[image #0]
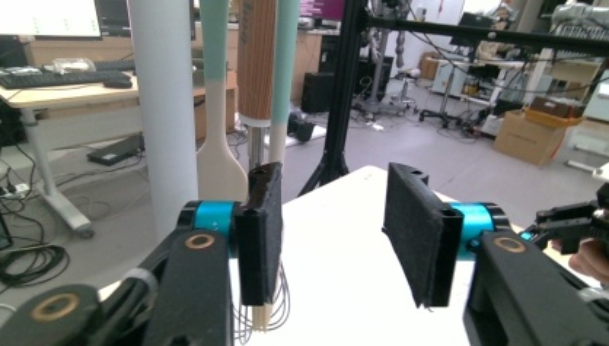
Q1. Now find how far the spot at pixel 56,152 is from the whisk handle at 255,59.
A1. 2.53 meters

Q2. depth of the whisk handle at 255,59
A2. 0.13 meters

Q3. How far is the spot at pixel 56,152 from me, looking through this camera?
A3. 2.07 meters

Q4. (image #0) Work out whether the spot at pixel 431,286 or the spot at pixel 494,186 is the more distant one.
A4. The spot at pixel 494,186

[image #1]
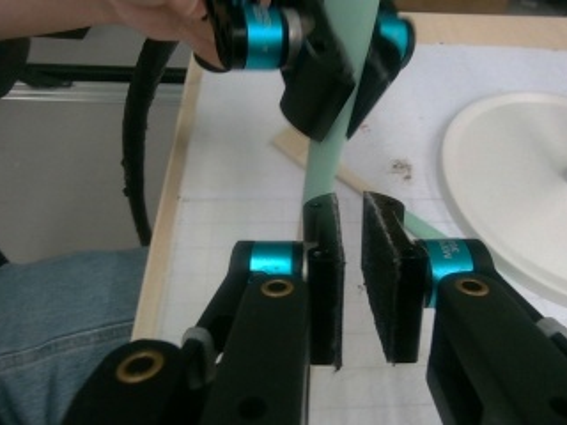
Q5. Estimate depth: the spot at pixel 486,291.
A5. 0.07 meters

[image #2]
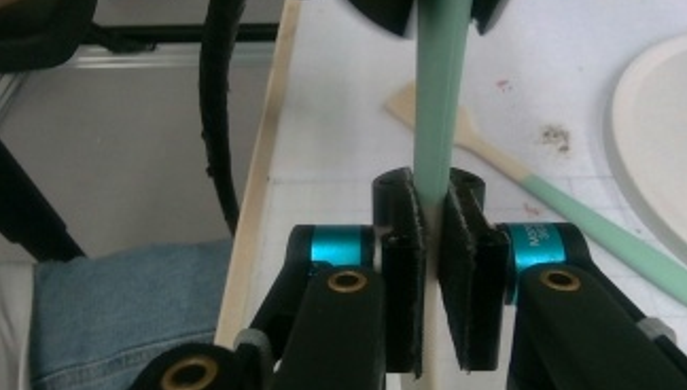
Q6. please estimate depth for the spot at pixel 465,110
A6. 0.28 meters

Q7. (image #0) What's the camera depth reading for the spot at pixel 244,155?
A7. 2.33 meters

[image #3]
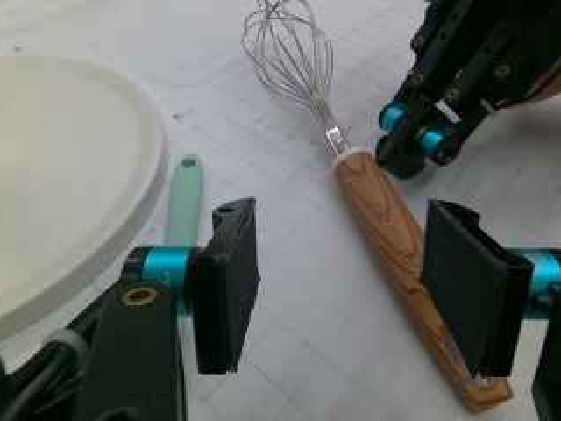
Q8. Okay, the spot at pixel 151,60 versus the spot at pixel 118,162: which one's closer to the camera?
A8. The spot at pixel 118,162

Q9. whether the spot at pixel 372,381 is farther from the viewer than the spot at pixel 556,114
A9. No

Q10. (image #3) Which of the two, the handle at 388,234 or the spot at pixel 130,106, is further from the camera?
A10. The spot at pixel 130,106

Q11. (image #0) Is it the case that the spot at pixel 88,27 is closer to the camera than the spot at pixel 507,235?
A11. No

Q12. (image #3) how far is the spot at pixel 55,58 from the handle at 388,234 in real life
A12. 0.25 meters

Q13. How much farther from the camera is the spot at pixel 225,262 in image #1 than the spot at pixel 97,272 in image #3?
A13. 0.08 meters

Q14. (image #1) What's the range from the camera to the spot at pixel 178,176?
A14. 0.30 meters

